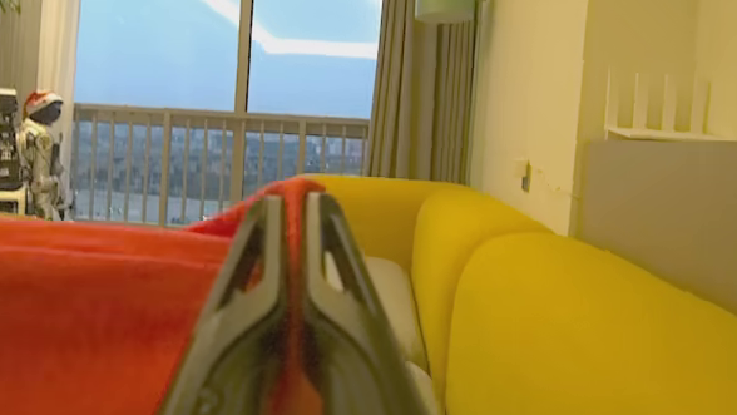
[request] Is pixel 255,38 set back farther from the camera than pixel 604,73?
a: No
b: Yes
[reply] b
[request] Could you figure out which of pixel 98,74 and pixel 547,356 is farther away?
a: pixel 98,74
b: pixel 547,356
[reply] a
[request] Range to pixel 725,261?
a: 2.0 m
b: 1.0 m
[reply] b
[request] So how far is pixel 547,356 from pixel 255,38?
a: 2.8 m
b: 1.5 m
c: 5.6 m
[reply] a
[request] Is pixel 444,134 more in the foreground than pixel 733,227?
a: No
b: Yes
[reply] a
